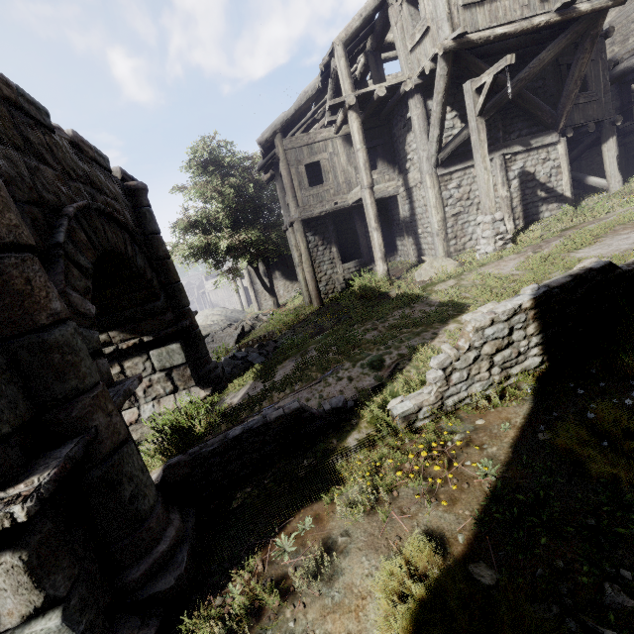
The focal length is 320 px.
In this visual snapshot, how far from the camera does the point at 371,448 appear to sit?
3.64 m

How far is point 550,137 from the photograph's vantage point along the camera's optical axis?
1120 cm

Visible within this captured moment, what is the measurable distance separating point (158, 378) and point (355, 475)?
588 cm

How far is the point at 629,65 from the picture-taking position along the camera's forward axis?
12.3 meters

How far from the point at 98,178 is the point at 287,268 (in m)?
26.5

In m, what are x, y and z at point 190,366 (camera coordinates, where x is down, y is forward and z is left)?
(1.21, 7.82, 3.12)

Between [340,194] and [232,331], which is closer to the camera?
[340,194]

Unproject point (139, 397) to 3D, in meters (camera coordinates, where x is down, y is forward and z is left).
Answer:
(1.91, 7.50, 4.20)

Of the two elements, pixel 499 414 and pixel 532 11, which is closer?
pixel 499 414

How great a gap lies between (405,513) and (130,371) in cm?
682

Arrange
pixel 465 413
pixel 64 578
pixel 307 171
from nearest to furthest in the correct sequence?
1. pixel 64 578
2. pixel 465 413
3. pixel 307 171

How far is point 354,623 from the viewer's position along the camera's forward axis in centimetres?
227

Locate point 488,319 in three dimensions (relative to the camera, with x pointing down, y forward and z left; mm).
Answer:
(28, 3578, -1940)

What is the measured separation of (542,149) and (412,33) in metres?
6.02

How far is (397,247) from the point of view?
51.6 feet

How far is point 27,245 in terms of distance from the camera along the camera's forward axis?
102 inches

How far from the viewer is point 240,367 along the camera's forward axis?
1026cm

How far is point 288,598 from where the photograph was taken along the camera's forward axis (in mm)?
2633

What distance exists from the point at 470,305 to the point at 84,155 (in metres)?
7.35

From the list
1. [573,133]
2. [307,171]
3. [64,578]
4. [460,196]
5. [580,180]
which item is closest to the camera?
[64,578]

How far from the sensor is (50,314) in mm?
2617

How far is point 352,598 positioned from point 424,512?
0.91m

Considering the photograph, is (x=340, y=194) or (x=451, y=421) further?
(x=340, y=194)
